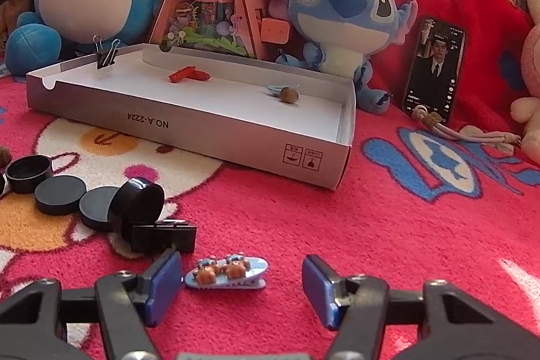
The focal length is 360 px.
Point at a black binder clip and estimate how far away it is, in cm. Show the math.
Position in the image: (163, 237)
Edges: (132, 238), (196, 235)
Span in the image = √((196 - 132)² + (238 - 235)²) = 64 px
Actual span ≈ 3.3 cm
Depth = focal length · actual span / span in the image = 360 · 3.3 / 64 = 18.6 cm
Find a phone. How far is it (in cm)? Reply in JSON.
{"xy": [436, 69], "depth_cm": 45.9}
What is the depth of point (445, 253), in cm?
19.8
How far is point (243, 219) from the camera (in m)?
0.21
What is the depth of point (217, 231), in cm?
19.9
